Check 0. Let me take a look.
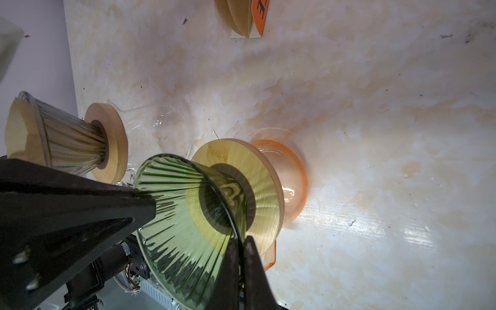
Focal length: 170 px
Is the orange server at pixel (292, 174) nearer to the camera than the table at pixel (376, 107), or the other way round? The table sits closer.
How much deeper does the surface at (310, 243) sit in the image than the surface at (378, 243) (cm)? The gap is 3.7 cm.
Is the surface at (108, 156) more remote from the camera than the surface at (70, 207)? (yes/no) yes
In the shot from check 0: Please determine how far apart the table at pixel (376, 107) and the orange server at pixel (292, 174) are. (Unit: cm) Just about 10.7 cm.
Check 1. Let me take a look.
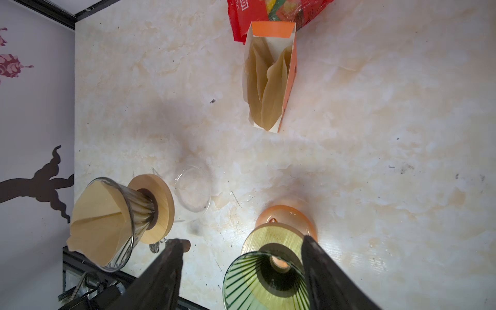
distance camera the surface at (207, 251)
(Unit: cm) It's 36.8 cm away.
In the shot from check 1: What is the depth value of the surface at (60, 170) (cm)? It's roughly 59.6 cm from the lens.
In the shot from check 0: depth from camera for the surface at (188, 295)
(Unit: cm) About 11.8 cm from the camera.
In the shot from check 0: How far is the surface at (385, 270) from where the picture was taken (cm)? Approximately 17.8 cm.
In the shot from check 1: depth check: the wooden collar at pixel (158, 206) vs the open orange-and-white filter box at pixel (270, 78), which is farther The wooden collar is farther.
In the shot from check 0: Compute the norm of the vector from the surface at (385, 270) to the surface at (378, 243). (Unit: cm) About 2.8 cm.
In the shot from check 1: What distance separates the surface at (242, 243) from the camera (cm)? I'd estimate 33.7 cm.
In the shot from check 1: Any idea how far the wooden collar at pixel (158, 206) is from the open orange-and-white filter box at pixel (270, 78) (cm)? Roughly 23.4 cm.
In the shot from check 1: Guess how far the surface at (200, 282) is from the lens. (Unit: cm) Close to 37.5 cm.
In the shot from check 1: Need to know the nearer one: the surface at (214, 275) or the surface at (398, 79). Pretty sure it's the surface at (398, 79).
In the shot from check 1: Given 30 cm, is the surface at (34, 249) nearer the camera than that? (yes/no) no
